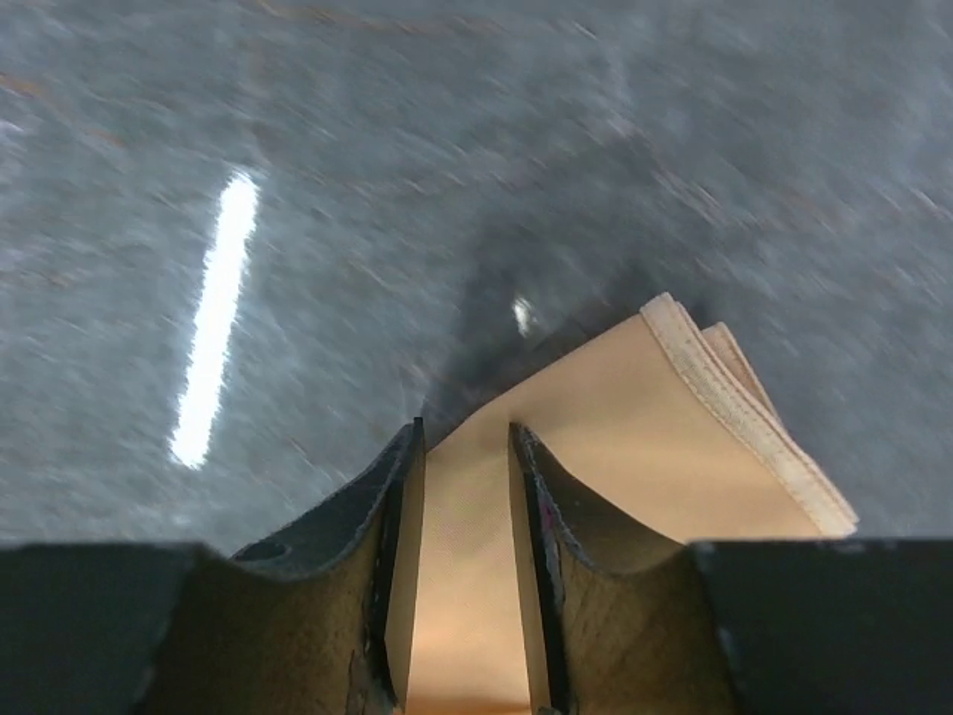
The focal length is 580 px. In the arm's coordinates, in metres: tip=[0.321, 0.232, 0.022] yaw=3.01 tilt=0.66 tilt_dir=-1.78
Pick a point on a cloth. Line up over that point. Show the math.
Cloth: pixel (660, 416)
Where the gripper would land: (465, 432)
Gap right in the picture: about 0.051 m
Gap up in the picture: about 0.005 m
Picture right, in the arm's axes = (cos(yaw), sin(yaw)) = (cos(3.01), sin(3.01)) = (-0.991, 0.131)
Picture up, in the arm's axes = (-sin(yaw), cos(yaw)) = (-0.131, -0.991)
Move = gap right * picture right + gap up * picture up = 0.051 * (-0.991, 0.131) + 0.005 * (-0.131, -0.991) = (-0.051, 0.002) m
New position = tip + move = (0.321, 0.232) + (-0.051, 0.002) = (0.270, 0.234) m
Length of the move = sqrt((-0.051)^2 + 0.002^2) = 0.051 m
Already lined up (within 0.02 m)? 0.051 >= 0.02, so no
